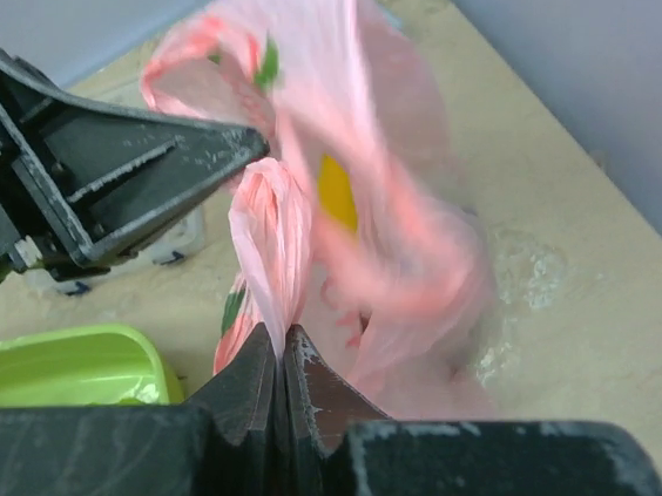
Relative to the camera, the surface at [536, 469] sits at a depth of 3 cm.
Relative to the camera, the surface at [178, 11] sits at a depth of 68 cm.
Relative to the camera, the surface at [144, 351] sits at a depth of 41 cm.
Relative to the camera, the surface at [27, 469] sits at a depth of 3 cm.
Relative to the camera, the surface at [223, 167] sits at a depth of 20 cm.
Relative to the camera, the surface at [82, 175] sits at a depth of 19 cm.
